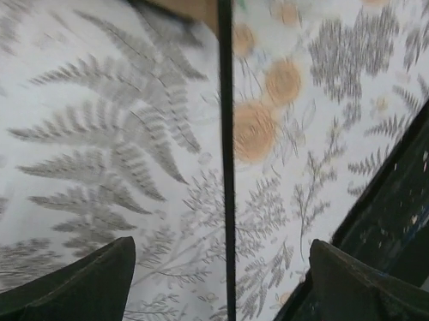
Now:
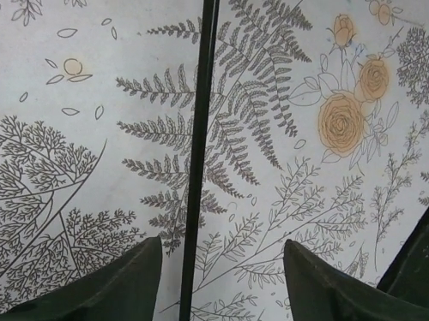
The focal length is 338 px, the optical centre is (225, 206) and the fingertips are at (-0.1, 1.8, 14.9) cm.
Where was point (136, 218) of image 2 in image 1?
[50, 243]
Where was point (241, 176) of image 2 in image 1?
[147, 196]
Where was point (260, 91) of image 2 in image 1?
[155, 116]
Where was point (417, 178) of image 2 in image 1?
[344, 171]
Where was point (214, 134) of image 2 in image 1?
[113, 163]
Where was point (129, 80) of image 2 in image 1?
[21, 129]
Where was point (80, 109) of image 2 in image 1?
out of view
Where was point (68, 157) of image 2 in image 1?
out of view
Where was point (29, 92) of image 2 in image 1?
out of view
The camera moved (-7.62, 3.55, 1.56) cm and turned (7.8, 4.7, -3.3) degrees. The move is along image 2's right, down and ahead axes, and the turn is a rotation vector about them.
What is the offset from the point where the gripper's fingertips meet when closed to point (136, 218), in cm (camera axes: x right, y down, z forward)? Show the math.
Match in image 1: (50, 243)
Lens distortion: small
With the camera's turn undone = (50, 243) rotated by (-7.8, -4.7, 3.3) degrees = (5, 282)
Parallax in x = 5 - 136 = -131 px
Pixels from centre = 5 - 225 = -220 px
Depth = (focal length · move right - pixels from centre · move ahead) / parallax = (338 · (-7.62) - (-220) · 1.56) / (-131) = (-2575.56 - (-343.2)) / (-131) = -2232.36 / (-131) = 17.0 cm
Right of the camera = (x - centre x) · depth / focal length = (136 - 225) · 17.0 / 338 = -4.5 cm
Down from the camera = (y - centre y) · depth / focal length = (218 - 206) · 17.0 / 338 = 0.6 cm
Offset = (right, down, depth) - fingertips = (-4.5, 0.6, 17.0) - (-0.1, 1.8, 14.9) = (-4.4, -1.2, 2.1) cm
Between the fingers? no
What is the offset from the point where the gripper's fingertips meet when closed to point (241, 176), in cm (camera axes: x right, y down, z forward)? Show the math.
Match in image 1: (147, 196)
Lens distortion: small
With the camera's turn undone = (147, 196) rotated by (-7.8, -4.7, 3.3) degrees = (116, 237)
Parallax in x = 116 - 241 = -125 px
Pixels from centre = 116 - 225 = -109 px
Depth = (focal length · move right - pixels from centre · move ahead) / parallax = (338 · (-7.62) - (-109) · 1.56) / (-125) = (-2575.56 - (-170.04)) / (-125) = -2405.52 / (-125) = 19.2 cm
Right of the camera = (x - centre x) · depth / focal length = (241 - 225) · 19.2 / 338 = 0.9 cm
Down from the camera = (y - centre y) · depth / focal length = (176 - 206) · 19.2 / 338 = -1.7 cm
Offset = (right, down, depth) - fingertips = (0.9, -1.7, 19.2) - (-0.1, 1.8, 14.9) = (1.0, -3.5, 4.3) cm
Between the fingers? no
